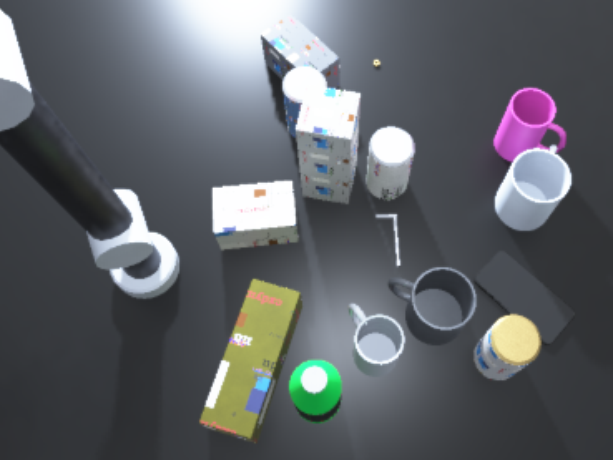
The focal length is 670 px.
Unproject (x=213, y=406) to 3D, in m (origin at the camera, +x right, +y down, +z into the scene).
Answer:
(-0.117, 0.225, 0.878)

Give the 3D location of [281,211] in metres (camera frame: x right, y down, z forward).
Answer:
(-0.035, -0.027, 0.979)

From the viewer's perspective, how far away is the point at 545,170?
0.995 meters

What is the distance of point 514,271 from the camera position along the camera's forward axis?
39.07 inches

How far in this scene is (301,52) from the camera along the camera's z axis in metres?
1.071

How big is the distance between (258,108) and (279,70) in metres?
0.074

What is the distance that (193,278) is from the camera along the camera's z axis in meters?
1.020

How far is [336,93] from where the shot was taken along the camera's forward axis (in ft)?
2.918

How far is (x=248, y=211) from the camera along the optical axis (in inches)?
38.63

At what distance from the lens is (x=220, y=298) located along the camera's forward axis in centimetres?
100.7

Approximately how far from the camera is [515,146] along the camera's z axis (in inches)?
40.49

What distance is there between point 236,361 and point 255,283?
0.357 feet

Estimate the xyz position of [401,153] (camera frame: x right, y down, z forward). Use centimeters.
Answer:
(13.6, -11.0, 94.8)

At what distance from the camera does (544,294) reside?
0.977m
